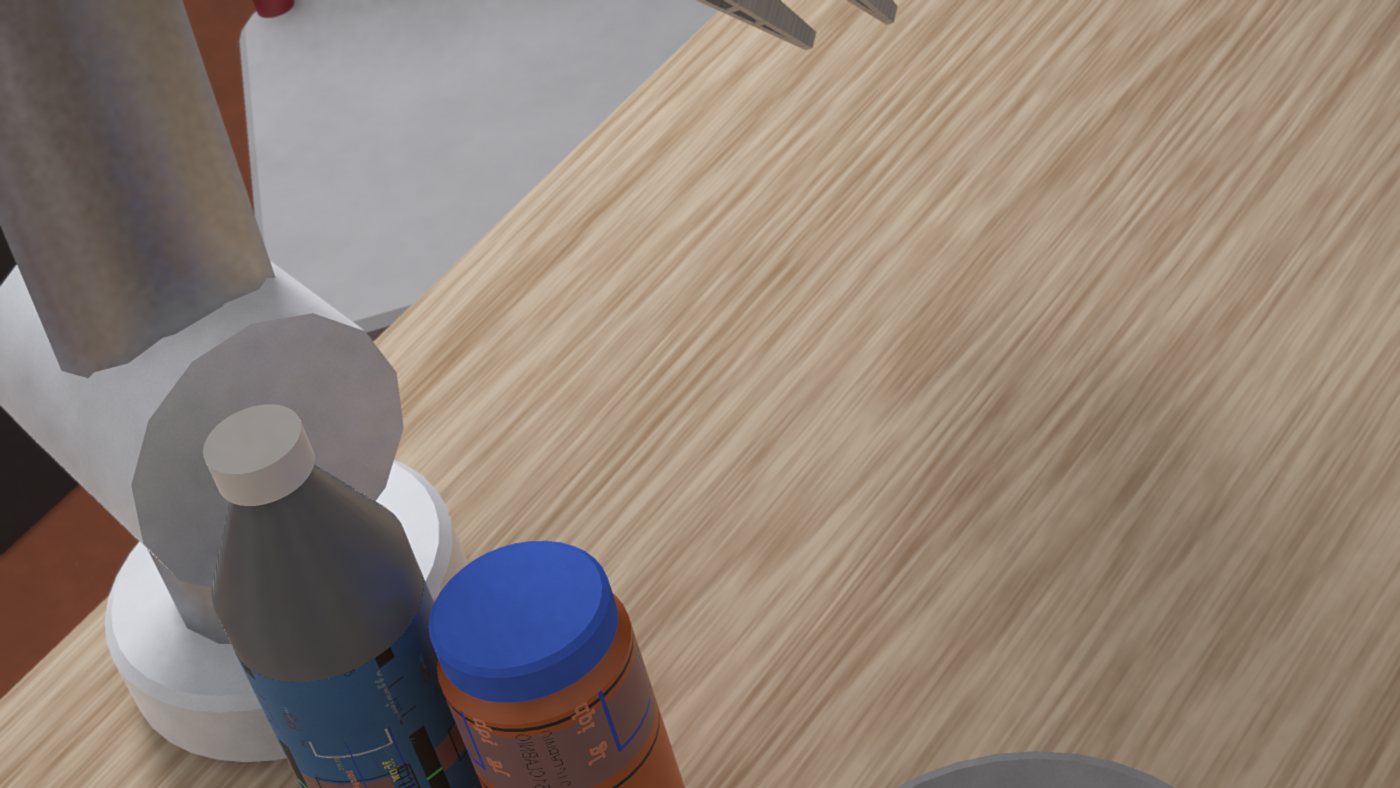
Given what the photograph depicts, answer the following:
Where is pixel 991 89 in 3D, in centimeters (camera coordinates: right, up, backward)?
(13.0, 13.6, -107.4)

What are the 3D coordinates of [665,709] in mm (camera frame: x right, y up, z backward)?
(-12, -110, -835)

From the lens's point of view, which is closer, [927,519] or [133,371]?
[133,371]

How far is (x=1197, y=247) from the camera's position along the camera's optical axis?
3.158 ft

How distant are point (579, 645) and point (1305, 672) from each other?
0.819 ft

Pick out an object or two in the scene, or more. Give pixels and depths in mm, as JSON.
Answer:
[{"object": "jar", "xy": [548, 674], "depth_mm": 705}]

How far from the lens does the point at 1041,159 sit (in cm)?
102.8

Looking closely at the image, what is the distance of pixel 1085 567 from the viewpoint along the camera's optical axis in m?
0.84

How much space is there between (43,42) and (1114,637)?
0.40 metres

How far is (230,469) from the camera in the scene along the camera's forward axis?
69.7 cm

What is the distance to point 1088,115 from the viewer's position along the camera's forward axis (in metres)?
1.04

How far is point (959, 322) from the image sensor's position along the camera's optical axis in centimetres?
95.8

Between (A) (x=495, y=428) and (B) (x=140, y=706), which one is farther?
(A) (x=495, y=428)

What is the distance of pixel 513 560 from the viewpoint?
0.74 m

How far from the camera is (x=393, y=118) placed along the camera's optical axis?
157.7 centimetres

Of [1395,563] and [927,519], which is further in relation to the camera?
[927,519]

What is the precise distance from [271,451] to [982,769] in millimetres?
244

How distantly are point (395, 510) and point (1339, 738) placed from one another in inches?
13.65
